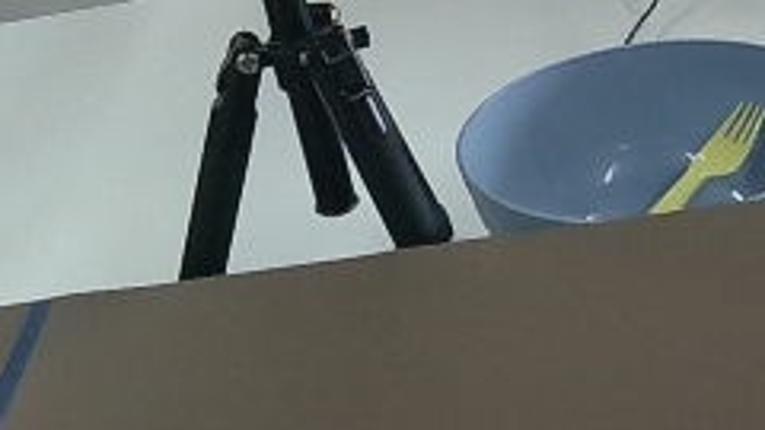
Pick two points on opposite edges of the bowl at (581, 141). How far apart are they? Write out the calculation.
Actual size ~ 8.1 cm
Edge pixels: (641, 47), (663, 189)
Apparent size = sqrt((663 - 641)**2 + (189 - 47)**2) = 144 px
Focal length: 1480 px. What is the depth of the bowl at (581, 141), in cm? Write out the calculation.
Depth = focal length * actual size / apparent size = 1480 * 8.1 / 144 = 83.2 cm
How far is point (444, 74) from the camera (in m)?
1.061
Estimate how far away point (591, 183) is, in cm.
80.4
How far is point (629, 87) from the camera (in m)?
0.816
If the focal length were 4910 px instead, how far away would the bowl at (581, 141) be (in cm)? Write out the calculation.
Depth = focal length * actual size / apparent size = 4910 * 8.1 / 144 = 276.2 cm
